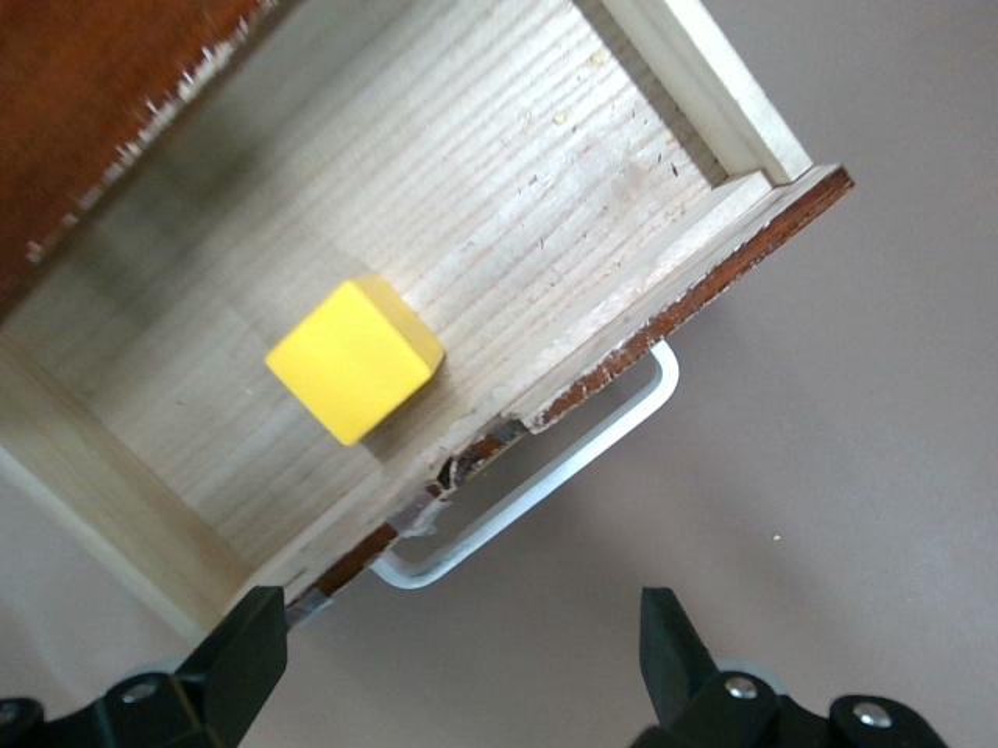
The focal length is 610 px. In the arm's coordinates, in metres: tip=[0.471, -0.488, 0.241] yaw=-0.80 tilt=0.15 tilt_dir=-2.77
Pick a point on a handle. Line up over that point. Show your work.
Handle: pixel (546, 479)
Spot straight below the gripper: (510, 389)
Offset right in the picture: about 0.023 m
Offset up in the picture: about -0.007 m
Picture right, in the arm's axes = (cos(yaw), sin(yaw)) = (cos(-0.80), sin(-0.80)) = (0.697, -0.717)
Picture up, in the arm's axes = (-sin(yaw), cos(yaw)) = (0.717, 0.697)
Move = offset right * picture right + offset up * picture up = 0.023 * (0.697, -0.717) + (-0.007) * (0.717, 0.697) = (0.011, -0.021) m
Target = tip + move = (0.471, -0.488) + (0.011, -0.021) = (0.482, -0.509) m
Length of the move = sqrt(0.011^2 + (-0.021)^2) = 0.024 m
Lined up before moving (within 0.02 m)? 0.024 >= 0.02, so no
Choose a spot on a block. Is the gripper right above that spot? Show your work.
Block: pixel (354, 360)
Spot straight below the gripper: (510, 389)
Offset right in the picture: about -0.053 m
Offset up in the picture: about 0.053 m
Picture right, in the arm's axes = (cos(yaw), sin(yaw)) = (cos(-0.80), sin(-0.80)) = (0.697, -0.717)
Picture up, in the arm's axes = (-sin(yaw), cos(yaw)) = (0.717, 0.697)
Move = offset right * picture right + offset up * picture up = -0.053 * (0.697, -0.717) + 0.053 * (0.717, 0.697) = (0.001, 0.075) m
Target = tip + move = (0.471, -0.488) + (0.001, 0.075) = (0.472, -0.413) m
Length of the move = sqrt(0.001^2 + 0.075^2) = 0.075 m
Lined up (within 0.02 m)? 0.075 >= 0.02, so no
